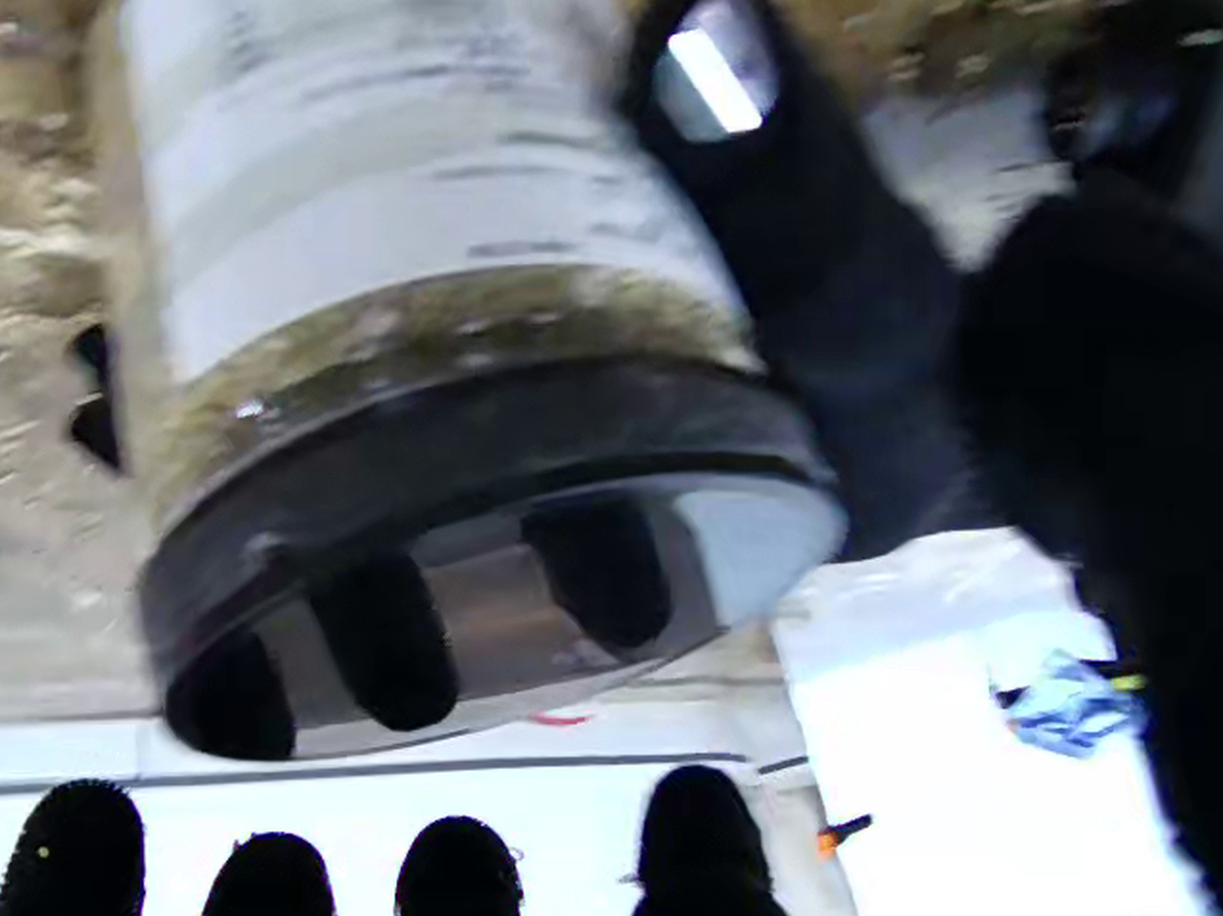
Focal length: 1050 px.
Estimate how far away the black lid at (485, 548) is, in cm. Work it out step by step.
Real span ~ 7.2 cm
Edges: (147, 642), (820, 457)
Span in the image = sqrt((820 - 147)**2 + (642 - 457)**2) = 698 px
Depth = focal length * real span / span in the image = 1050 * 7.2 / 698 = 10.8 cm
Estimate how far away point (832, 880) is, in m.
1.059
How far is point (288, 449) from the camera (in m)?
0.102
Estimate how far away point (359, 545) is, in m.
0.097
